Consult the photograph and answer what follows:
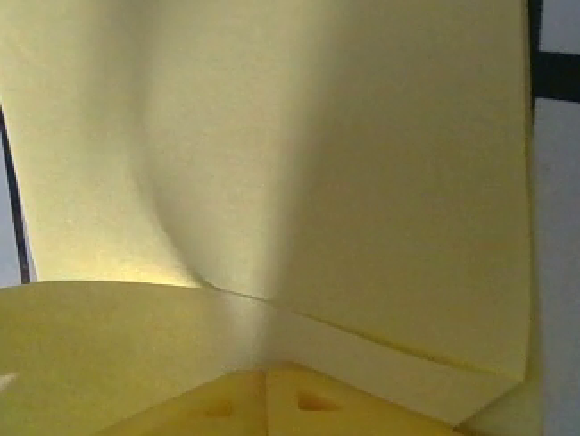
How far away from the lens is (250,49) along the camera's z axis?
80 mm

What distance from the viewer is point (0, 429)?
5.34 inches

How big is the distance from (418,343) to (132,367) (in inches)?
2.15

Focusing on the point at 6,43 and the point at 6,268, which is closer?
the point at 6,43

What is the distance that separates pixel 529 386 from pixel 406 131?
2.7cm

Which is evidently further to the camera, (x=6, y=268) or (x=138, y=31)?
(x=6, y=268)

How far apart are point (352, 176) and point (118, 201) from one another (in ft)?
0.15

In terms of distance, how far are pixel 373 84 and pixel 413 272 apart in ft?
0.07

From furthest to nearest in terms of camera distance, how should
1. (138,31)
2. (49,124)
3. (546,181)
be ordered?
(49,124)
(138,31)
(546,181)

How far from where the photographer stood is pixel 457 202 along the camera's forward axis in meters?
0.07

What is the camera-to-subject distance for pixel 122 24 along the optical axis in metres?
0.10

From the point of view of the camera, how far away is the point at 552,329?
67mm

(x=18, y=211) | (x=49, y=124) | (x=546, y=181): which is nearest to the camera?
(x=546, y=181)

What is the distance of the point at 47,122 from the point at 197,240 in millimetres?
38

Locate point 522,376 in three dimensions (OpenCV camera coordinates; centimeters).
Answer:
(2.2, 1.5, 7.0)

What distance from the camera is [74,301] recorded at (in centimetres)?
11.9

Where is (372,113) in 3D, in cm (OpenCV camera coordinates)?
(0.8, -1.1, 7.2)

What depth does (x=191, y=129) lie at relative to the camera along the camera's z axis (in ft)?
0.30

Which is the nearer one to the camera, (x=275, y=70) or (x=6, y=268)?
(x=275, y=70)

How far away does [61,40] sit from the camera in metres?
0.11

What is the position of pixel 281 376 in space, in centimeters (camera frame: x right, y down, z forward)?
(-0.1, 1.9, 8.8)

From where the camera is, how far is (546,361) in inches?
2.69
